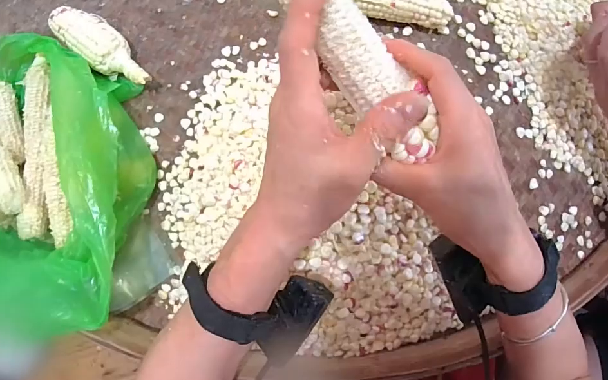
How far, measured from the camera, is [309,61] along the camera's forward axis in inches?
6.97

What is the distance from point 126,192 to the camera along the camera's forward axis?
0.348 meters

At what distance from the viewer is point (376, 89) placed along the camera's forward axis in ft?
0.657

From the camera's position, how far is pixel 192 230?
37.7cm

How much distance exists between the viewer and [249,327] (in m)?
0.241

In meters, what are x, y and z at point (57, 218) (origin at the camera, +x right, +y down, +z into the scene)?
(-0.231, 0.021, 0.320)

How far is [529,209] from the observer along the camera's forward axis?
36.0cm

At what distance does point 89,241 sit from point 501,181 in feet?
0.981

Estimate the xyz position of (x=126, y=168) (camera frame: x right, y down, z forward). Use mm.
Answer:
(-161, -23, 336)

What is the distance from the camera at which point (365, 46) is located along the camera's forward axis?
0.628 feet

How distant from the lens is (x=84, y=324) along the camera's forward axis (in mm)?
268

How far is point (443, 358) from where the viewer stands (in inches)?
12.61

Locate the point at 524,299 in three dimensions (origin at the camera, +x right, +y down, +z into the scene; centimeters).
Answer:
(14.6, 6.4, 22.1)

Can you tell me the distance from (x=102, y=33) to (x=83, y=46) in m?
0.024
